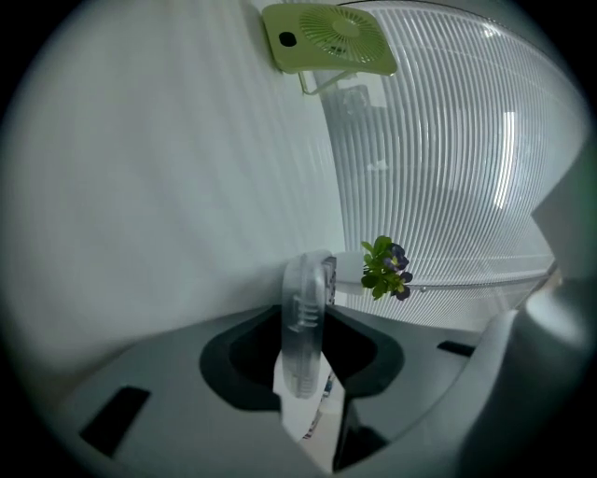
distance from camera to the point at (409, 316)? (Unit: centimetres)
73.0
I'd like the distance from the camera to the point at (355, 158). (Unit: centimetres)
36.7
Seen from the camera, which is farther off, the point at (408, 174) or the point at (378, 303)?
point at (378, 303)
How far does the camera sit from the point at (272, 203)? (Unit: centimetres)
12.1
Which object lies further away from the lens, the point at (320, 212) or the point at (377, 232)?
point at (377, 232)
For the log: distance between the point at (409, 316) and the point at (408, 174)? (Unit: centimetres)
90.3
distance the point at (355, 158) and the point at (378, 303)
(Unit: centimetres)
79.9
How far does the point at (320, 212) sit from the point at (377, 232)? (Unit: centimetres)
35.4
